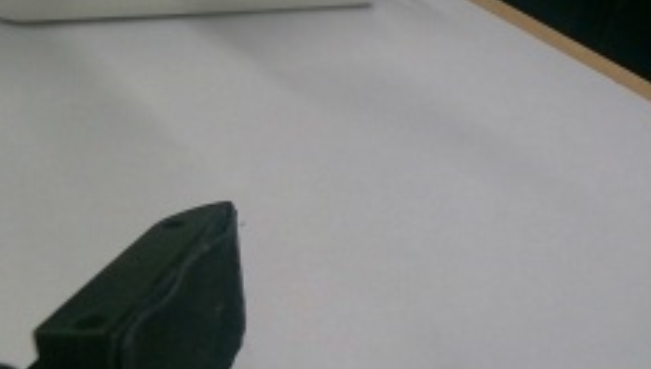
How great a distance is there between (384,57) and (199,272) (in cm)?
34.8

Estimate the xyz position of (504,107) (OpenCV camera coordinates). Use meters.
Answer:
(0.116, -0.050, 0.382)

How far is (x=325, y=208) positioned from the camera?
27.0cm

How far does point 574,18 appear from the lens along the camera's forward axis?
4.948 ft

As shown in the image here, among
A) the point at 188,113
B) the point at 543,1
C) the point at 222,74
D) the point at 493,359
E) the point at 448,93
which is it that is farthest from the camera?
the point at 543,1

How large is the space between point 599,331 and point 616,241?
0.226 ft

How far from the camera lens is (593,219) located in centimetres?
29.2

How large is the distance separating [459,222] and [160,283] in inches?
8.51

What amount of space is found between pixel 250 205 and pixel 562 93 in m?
0.260

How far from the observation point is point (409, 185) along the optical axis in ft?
0.964

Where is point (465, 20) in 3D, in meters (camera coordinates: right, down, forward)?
(0.118, -0.138, 0.501)

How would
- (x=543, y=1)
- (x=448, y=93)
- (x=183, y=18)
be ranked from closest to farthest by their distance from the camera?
(x=448, y=93)
(x=183, y=18)
(x=543, y=1)

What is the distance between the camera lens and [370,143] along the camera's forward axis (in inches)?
12.54

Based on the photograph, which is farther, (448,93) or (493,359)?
(448,93)

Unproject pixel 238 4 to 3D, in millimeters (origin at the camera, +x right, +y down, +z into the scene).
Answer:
(-55, -120, 421)

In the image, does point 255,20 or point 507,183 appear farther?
point 255,20

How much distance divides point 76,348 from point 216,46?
33.6cm

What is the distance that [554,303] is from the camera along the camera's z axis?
0.785ft

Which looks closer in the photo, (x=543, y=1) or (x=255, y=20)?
(x=255, y=20)

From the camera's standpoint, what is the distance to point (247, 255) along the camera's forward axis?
24.0 cm

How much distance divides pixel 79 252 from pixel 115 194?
0.036 meters

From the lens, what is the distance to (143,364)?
69 millimetres

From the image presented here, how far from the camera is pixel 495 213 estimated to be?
0.935ft
